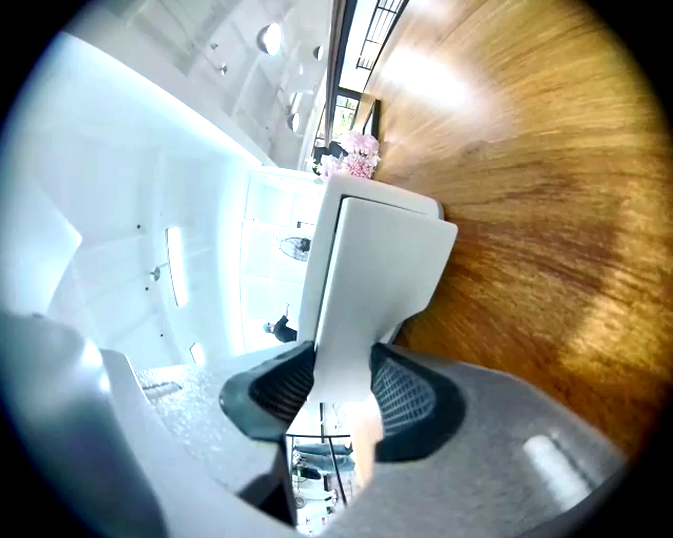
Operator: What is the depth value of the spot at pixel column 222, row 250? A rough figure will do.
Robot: 289 cm.
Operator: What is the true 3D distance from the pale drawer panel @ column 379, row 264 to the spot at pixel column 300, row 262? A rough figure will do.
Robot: 317 cm.
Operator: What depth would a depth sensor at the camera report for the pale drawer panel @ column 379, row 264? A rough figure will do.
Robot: 8 cm.
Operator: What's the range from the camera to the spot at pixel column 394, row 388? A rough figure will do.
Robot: 7 cm.
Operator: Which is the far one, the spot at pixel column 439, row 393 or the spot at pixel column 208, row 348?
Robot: The spot at pixel column 208, row 348.
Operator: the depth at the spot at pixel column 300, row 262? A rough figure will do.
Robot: 314 cm.
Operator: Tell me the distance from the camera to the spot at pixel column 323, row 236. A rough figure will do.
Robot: 10 cm.
